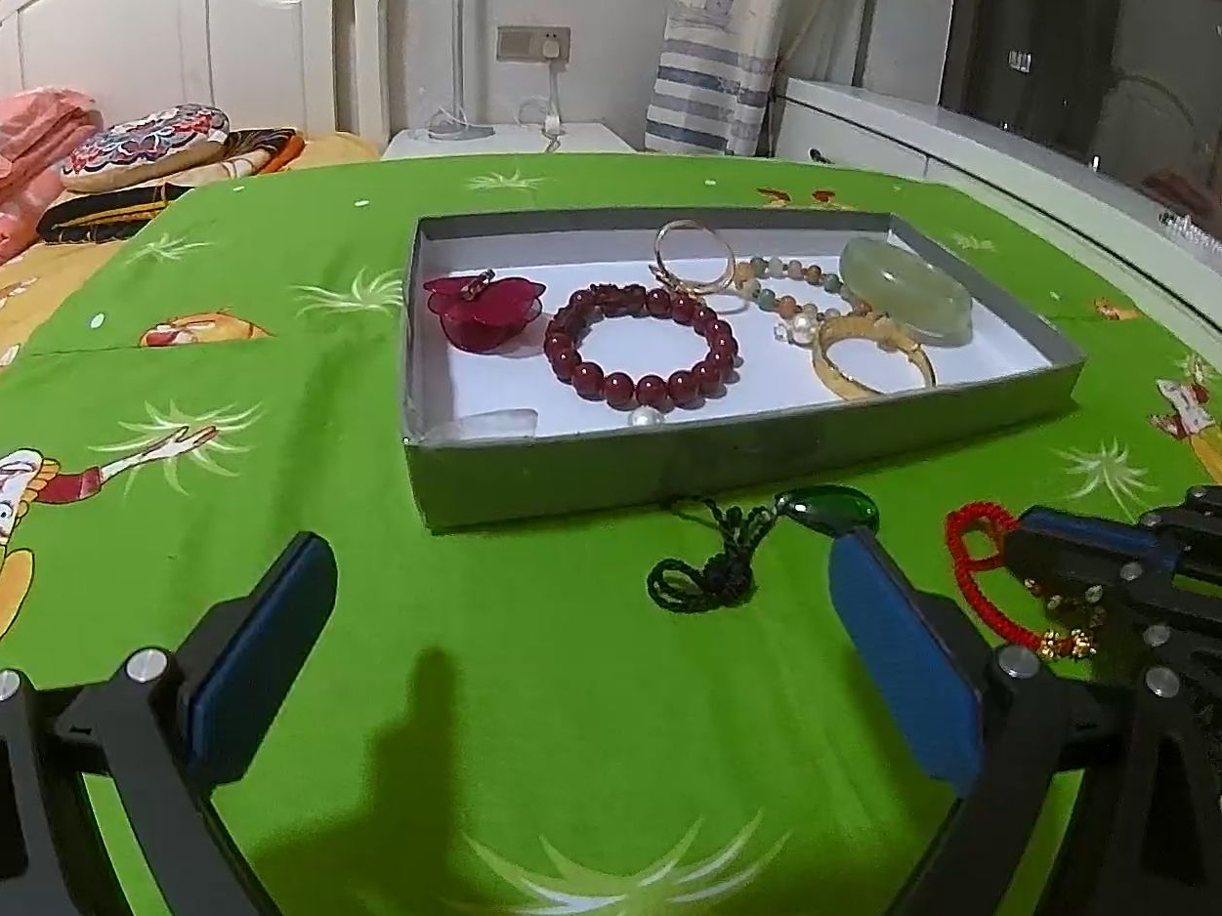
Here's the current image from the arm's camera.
Query: To push the red fabric flower near (479, 311) away from the green pendant, should I put my hand on the right or left side of the red fabric flower near (479, 311), as seen from the camera?
Result: right
Query: Suppose I rotate this shot 90° counterclockwise to make it portrait. Will the red fabric flower near (479, 311) sit lower or higher in the frame than the green pendant?
Result: lower
